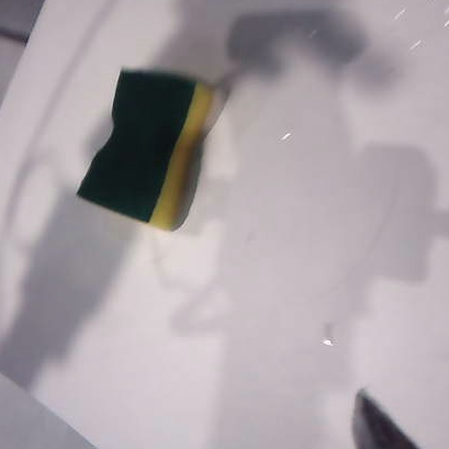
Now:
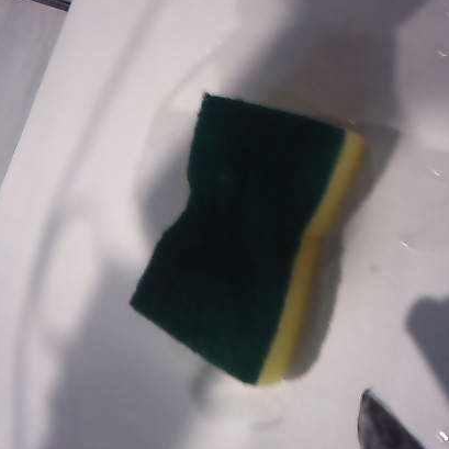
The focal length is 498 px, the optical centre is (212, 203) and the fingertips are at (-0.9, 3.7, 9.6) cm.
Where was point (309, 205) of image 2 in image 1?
[179, 125]
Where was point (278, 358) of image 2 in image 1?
[164, 210]
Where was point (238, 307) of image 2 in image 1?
[140, 183]
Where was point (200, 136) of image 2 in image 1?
[118, 92]
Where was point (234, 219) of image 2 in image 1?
[138, 136]
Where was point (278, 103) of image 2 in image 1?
[165, 73]
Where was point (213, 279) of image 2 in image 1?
[126, 170]
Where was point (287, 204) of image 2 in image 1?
[167, 126]
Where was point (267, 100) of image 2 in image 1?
[159, 72]
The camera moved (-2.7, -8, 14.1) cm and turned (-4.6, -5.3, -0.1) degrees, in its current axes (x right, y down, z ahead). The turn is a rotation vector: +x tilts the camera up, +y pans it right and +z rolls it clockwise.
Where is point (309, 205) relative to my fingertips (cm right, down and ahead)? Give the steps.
Match in image 1: (179, 125)
Lens distortion: small
Corrected for the turn = (179, 125) rotated by (4.6, 5.3, 0.1) degrees = (225, 84)
Disparity in y = 84 - 205 = -121 px
Pixels from centre = 84 - 203 = -119 px
Depth = (focal length × move down - pixels from centre × move ahead) / disparity = (498 × (-8) - (-119) × 14.1) / (-121) = (-3984 - (-1677.9)) / (-121) = -2306.1 / (-121) = 19.1 cm
Right of the camera = (x - centre x) × depth / focal length = (309 - 212) × 19.1 / 498 = 3.7 cm
Down from the camera = (y - centre y) × depth / focal length = (205 - 203) × 19.1 / 498 = 0.1 cm
From the fingertips = (right, down, depth) - fingertips = (3.7, 0.1, 19.1) - (-0.9, 3.7, 9.6) = (4.6, -3.6, 9.5) cm
Between the fingers? no
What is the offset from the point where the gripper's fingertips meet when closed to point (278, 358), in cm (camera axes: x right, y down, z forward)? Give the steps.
Match in image 1: (164, 210)
Lens distortion: small
Corrected for the turn = (164, 210) rotated by (4.6, 5.3, 0.1) degrees = (210, 170)
Disparity in y = 170 - 358 = -188 px
Pixels from centre = 170 - 203 = -33 px
Depth = (focal length × move down - pixels from centre × move ahead) / disparity = (498 × (-8) - (-33) × 14.1) / (-188) = (-3984 - (-465.3)) / (-188) = -3518.7 / (-188) = 18.7 cm
Right of the camera = (x - centre x) × depth / focal length = (278 - 212) × 18.7 / 498 = 2.5 cm
Down from the camera = (y - centre y) × depth / focal length = (358 - 203) × 18.7 / 498 = 5.8 cm
From the fingertips = (right, down, depth) - fingertips = (2.5, 5.8, 18.7) - (-0.9, 3.7, 9.6) = (3.4, 2.1, 9.1) cm
Between the fingers? no
